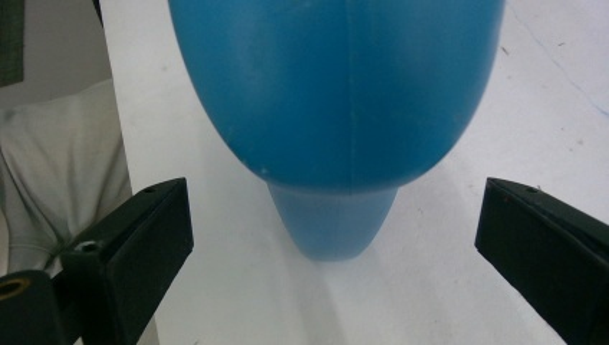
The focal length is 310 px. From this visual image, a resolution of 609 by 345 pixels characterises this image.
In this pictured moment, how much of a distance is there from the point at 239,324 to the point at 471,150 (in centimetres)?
17.5

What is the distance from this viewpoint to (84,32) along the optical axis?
1.082 metres

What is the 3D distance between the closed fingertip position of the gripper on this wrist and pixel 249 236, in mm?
92

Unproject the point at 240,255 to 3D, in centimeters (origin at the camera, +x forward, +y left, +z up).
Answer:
(18.6, 3.7, -4.9)

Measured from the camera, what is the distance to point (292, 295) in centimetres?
17.6

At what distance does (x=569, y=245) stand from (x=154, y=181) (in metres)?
0.209

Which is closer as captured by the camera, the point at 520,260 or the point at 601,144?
the point at 520,260

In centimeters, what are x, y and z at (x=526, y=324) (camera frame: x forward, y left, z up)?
(16.3, -11.8, -8.0)

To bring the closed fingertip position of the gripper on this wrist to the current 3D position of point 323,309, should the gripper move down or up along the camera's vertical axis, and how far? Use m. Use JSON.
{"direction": "down", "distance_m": 0.068}

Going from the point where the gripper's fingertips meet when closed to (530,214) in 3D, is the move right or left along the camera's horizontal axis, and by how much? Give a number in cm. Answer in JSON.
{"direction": "right", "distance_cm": 4.7}

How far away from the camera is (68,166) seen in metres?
0.367

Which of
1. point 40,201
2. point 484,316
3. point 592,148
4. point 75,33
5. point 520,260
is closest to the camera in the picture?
point 520,260

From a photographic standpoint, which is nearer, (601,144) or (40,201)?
(601,144)

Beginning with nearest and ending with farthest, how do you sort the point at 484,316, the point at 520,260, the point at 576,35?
the point at 520,260, the point at 484,316, the point at 576,35

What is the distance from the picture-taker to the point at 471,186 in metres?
0.189

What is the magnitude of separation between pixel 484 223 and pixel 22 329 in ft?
0.359

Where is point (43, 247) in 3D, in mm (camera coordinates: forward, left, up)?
(346, 291, -84)

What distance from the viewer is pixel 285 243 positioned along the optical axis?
18.6cm

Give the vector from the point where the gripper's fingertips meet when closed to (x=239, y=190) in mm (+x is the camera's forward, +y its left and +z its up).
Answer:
(87, 50, -3)

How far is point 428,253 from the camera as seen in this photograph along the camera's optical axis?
0.178m

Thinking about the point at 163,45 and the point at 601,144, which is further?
the point at 163,45

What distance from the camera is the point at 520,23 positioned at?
0.741ft

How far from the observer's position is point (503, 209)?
8.5 cm

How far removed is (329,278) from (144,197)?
0.123m

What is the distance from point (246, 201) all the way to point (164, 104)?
99mm

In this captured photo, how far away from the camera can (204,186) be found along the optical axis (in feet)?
0.663
